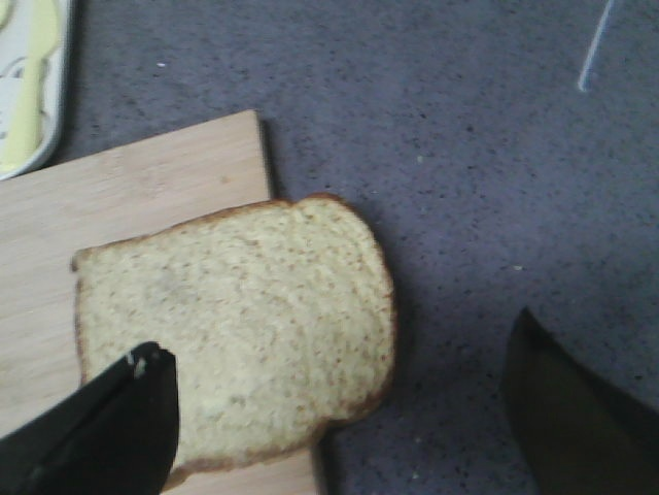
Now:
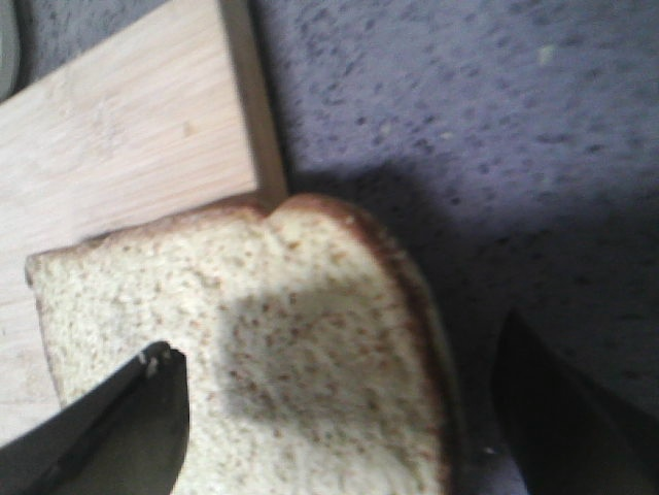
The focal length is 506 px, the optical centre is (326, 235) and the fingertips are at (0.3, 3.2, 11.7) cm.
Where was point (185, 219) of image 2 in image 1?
[239, 209]
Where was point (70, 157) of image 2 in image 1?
[111, 200]
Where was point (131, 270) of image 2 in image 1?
[186, 244]
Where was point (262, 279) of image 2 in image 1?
[289, 235]
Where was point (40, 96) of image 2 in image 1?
[92, 163]
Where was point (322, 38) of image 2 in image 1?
[306, 148]
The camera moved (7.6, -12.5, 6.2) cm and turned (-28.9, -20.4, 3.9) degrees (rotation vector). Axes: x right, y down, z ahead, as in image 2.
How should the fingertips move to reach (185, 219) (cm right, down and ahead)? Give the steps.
Same point in image 1: (239, 209)
Lens distortion: small
Without the rotation = (239, 209) rotated by (28.9, 20.4, -3.9) degrees = (414, -82)
Shift in y = -82 - 219 = -301 px
Pixels from centre = -82 - 235 = -317 px
Depth = (focal length * move down - pixels from centre * move ahead) / shift = (506 * (-12.5) - (-317) * 6.2) / (-301) = (-6325 - (-1965.4)) / (-301) = -4359.6 / (-301) = 14.5 cm
Right of the camera = (x - centre x) * depth / focal length = (185 - 326) * 14.5 / 506 = -4.0 cm
Down from the camera = (y - centre y) * depth / focal length = (219 - 235) * 14.5 / 506 = -0.5 cm
From the fingertips = (right, down, depth) - fingertips = (-4.0, -0.5, 14.5) - (0.3, 3.2, 11.7) = (-4.3, -3.7, 2.8) cm
Is that point where the fingertips would close? no
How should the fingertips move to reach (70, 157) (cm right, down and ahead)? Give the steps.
Same point in image 1: (111, 200)
Lens distortion: small
Without the rotation = (111, 200) rotated by (28.9, 20.4, -3.9) degrees = (276, -66)
Shift in y = -66 - 157 = -223 px
Pixels from centre = -66 - 235 = -301 px
Depth = (focal length * move down - pixels from centre * move ahead) / shift = (506 * (-12.5) - (-301) * 6.2) / (-223) = (-6325 - (-1866.2)) / (-223) = -4458.8 / (-223) = 20.0 cm
Right of the camera = (x - centre x) * depth / focal length = (70 - 326) * 20.0 / 506 = -10.1 cm
Down from the camera = (y - centre y) * depth / focal length = (157 - 235) * 20.0 / 506 = -3.1 cm
From the fingertips = (right, down, depth) - fingertips = (-10.1, -3.1, 20.0) - (0.3, 3.2, 11.7) = (-10.4, -6.3, 8.3) cm
Is that point where the fingertips would close? no
